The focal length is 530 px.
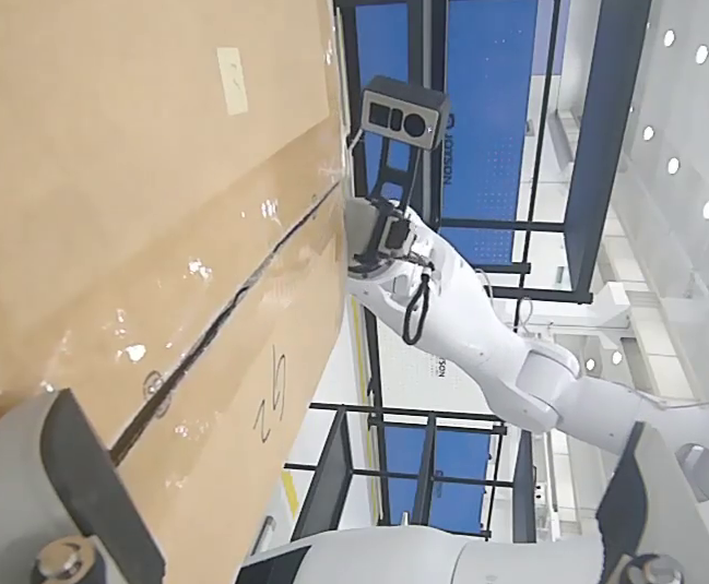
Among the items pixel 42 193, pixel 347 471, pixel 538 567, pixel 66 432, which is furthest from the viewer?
pixel 347 471

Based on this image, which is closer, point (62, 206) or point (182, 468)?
point (62, 206)

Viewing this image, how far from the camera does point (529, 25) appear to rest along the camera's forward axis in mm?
2724

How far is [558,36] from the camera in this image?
8.874 ft

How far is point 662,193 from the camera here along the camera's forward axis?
624.9 centimetres

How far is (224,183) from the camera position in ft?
0.638

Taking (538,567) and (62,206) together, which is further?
(538,567)

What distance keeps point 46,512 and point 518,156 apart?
321.8cm

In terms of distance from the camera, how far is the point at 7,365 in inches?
3.84

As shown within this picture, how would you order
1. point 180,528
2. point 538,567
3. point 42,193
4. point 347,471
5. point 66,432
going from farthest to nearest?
point 347,471 → point 538,567 → point 180,528 → point 42,193 → point 66,432

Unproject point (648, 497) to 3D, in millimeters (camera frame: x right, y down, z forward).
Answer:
(56, 38, 91)

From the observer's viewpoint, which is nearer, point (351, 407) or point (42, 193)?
point (42, 193)

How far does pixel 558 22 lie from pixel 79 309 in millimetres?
2996

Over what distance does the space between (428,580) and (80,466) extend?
519mm

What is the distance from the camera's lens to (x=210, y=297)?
18.4 centimetres

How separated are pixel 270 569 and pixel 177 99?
64.9 cm

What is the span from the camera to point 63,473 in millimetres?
82

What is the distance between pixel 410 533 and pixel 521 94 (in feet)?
9.063

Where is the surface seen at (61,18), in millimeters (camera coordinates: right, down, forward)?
(-59, -55, 117)

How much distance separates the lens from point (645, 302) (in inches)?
227.01

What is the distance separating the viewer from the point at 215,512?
18.6 centimetres

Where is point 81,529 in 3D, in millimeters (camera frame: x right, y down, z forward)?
(-44, 37, 78)

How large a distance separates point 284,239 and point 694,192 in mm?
6791
